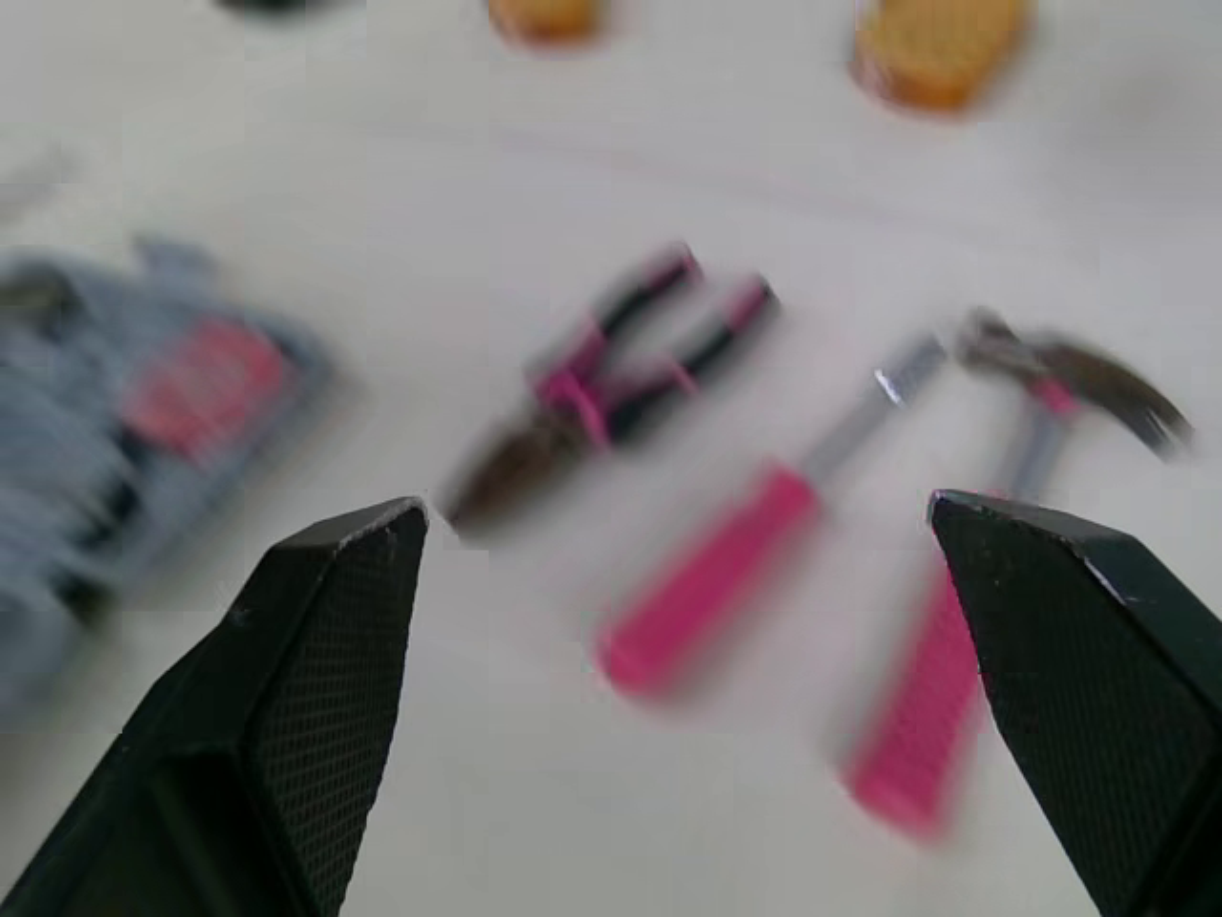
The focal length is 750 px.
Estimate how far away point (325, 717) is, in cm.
6.8
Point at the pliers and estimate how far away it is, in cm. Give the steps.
Position in the image: (587, 409)
Edges: (560, 355), (640, 435)
Size in the image = sqrt((640 - 560)**2 + (435 - 355)**2) = 113 px
Real size ~ 4.4 cm
Distance = focal length * real size / size in the image = 750 * 4.4 / 113 = 29.2 cm
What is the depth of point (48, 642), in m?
0.225
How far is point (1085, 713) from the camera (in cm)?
7.0
